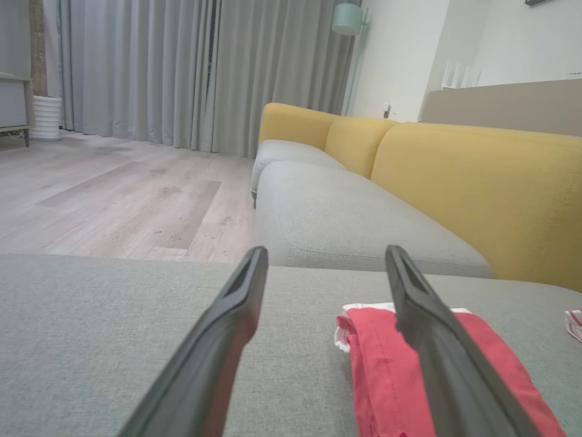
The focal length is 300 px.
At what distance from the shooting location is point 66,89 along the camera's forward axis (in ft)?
10.513

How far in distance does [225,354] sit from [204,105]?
370.6 centimetres

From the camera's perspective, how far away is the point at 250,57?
3.330 metres

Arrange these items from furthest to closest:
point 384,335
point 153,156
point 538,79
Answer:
1. point 153,156
2. point 538,79
3. point 384,335

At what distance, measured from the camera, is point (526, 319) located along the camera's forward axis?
0.363m

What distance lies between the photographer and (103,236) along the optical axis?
1.241 meters

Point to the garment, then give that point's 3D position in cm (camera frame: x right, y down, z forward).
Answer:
(373, 357), at (5.7, 9.6, 19.5)

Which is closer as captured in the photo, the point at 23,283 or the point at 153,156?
the point at 23,283

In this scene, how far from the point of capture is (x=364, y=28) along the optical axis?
10.237 feet

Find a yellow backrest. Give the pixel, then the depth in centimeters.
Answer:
(505, 187), 74.3 centimeters

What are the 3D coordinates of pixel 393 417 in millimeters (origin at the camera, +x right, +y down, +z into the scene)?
(61, 120, 166)

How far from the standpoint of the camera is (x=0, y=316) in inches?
10.59

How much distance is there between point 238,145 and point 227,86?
0.632 meters

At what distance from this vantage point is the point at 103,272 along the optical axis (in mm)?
369

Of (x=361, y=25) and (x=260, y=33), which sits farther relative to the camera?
(x=260, y=33)

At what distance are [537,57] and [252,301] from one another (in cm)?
187.4

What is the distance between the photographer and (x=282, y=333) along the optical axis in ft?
0.925

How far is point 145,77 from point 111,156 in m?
1.230

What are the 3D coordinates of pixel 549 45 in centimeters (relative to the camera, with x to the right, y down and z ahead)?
(118.5, -80.5, 123.0)
